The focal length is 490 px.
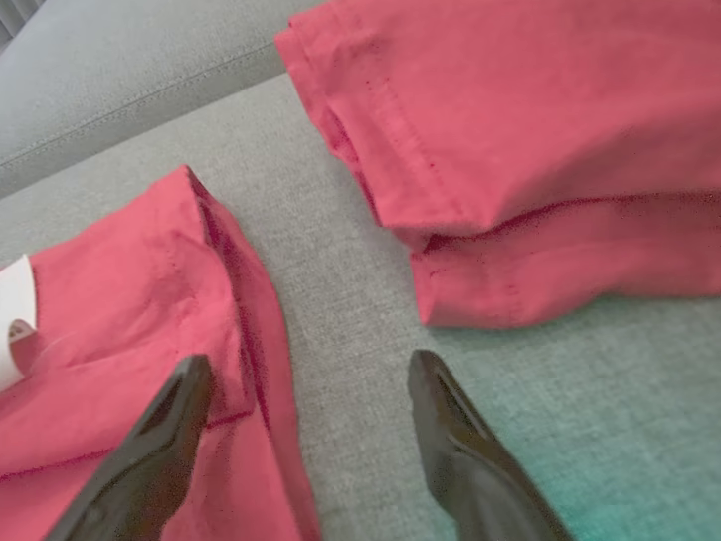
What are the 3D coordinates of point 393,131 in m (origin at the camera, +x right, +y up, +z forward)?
(0.008, 0.034, 0.127)

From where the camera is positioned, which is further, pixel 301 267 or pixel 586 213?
pixel 301 267

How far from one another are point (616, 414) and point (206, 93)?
1.433 feet

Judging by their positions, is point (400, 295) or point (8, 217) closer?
point (400, 295)

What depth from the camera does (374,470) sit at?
97 millimetres

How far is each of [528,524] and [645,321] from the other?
0.204 ft

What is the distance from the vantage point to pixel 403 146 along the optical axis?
12.4 cm

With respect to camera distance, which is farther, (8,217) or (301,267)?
(8,217)

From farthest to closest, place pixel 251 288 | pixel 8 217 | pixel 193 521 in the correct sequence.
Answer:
1. pixel 8 217
2. pixel 251 288
3. pixel 193 521

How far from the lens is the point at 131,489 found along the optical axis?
0.068 metres

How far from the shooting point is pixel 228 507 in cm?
9.1

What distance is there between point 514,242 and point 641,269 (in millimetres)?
26

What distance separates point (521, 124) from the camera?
116mm

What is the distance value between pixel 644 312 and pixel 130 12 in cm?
59.9

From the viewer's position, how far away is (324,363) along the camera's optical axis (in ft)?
0.387

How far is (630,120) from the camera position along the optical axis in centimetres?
10.2

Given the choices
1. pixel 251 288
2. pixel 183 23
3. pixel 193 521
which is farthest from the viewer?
pixel 183 23

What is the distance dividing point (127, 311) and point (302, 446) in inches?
2.24

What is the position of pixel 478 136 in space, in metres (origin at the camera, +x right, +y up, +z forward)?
(0.026, 0.030, 0.119)

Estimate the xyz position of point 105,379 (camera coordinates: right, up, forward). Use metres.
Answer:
(-0.061, -0.026, 0.109)

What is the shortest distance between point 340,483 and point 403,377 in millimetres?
28

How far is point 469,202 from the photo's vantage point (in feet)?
0.373

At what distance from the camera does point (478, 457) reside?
7.6cm
